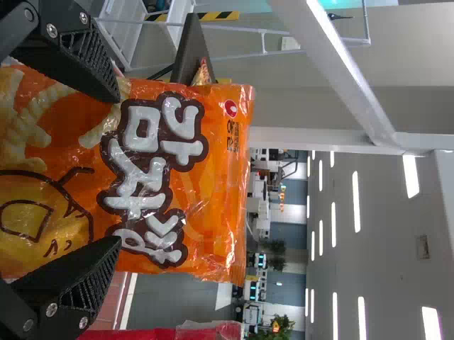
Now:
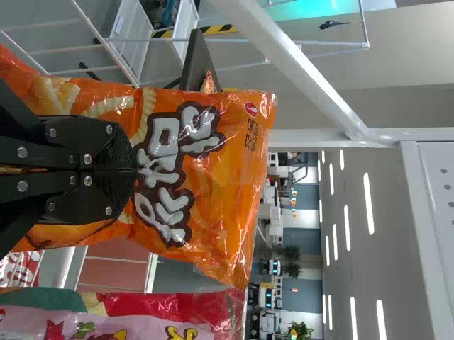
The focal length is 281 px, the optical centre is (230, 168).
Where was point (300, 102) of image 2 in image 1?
[296, 97]
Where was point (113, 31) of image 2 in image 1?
[103, 11]
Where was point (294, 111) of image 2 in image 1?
[289, 106]
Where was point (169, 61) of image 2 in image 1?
[162, 46]
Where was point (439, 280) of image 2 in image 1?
out of view
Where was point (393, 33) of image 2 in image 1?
[394, 31]
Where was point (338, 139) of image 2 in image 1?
[359, 144]
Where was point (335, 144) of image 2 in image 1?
[354, 150]
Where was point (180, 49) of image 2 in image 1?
[174, 34]
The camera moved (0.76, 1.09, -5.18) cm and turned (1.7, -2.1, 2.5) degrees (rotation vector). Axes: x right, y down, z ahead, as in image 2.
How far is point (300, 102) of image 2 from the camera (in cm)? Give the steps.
In image 1: (296, 97)
Lens distortion: small
Without the rotation = (296, 97) rotated by (-1.7, 2.1, -2.5) degrees = (303, 102)
Parallax in x = 303 - 300 = 3 px, too small to triangulate
Depth by eye ≈ 185.6 cm
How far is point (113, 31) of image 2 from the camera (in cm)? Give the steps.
In image 1: (103, 11)
Lens distortion: small
Without the rotation = (103, 11) rotated by (-1.7, 2.1, -2.5) degrees = (111, 29)
Parallax in x = 111 - 113 = -2 px, too small to triangulate
Depth by eye ≈ 177.0 cm
